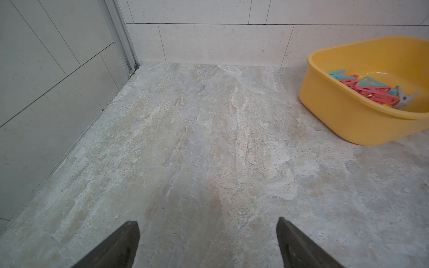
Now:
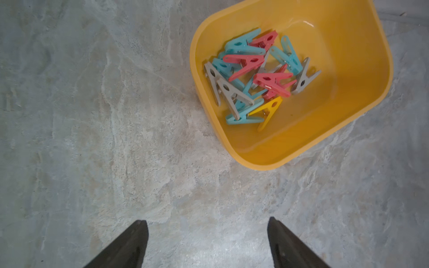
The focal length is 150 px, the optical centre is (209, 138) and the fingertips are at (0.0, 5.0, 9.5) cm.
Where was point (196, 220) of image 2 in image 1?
[332, 206]
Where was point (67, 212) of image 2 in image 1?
[195, 168]
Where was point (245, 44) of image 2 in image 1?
[340, 74]
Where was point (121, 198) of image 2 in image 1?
[243, 166]
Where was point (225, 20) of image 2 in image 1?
[322, 55]
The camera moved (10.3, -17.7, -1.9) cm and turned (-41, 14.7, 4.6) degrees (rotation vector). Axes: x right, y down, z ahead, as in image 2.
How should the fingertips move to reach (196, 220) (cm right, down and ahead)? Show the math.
Same point in image 1: (332, 206)
Lens distortion: small
Corrected for the turn = (332, 206) rotated by (41, -14.7, -4.6) degrees = (275, 84)
Disparity in y = 84 - 220 = -136 px
Pixels from centre = 84 - 138 = -54 px
Depth = (focal length * move down - pixels from centre * move ahead) / disparity = (150 * (-17.7) - (-54) * (-1.9)) / (-136) = (-2655 - 102.6) / (-136) = -2757.6 / (-136) = 20.3 cm
Right of the camera ~ -1.8 cm
Down from the camera ~ 10.3 cm
From the fingertips = (right, down, depth) - fingertips = (-1.8, 10.3, 20.3) - (0.0, 5.0, 9.5) = (-1.8, 5.3, 10.8) cm
Between the fingers? no
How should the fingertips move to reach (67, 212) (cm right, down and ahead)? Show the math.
Same point in image 1: (195, 168)
Lens distortion: small
Corrected for the turn = (195, 168) rotated by (41, -14.7, -4.6) degrees = (146, 53)
Disparity in y = 53 - 212 = -159 px
Pixels from centre = 53 - 138 = -85 px
Depth = (focal length * move down - pixels from centre * move ahead) / disparity = (150 * (-17.7) - (-85) * (-1.9)) / (-159) = (-2655 - 161.5) / (-159) = -2816.5 / (-159) = 17.7 cm
Right of the camera ~ -16.8 cm
Down from the camera ~ 8.2 cm
From the fingertips = (right, down, depth) - fingertips = (-16.8, 8.2, 17.7) - (0.0, 5.0, 9.5) = (-16.8, 3.2, 8.2) cm
Between the fingers? no
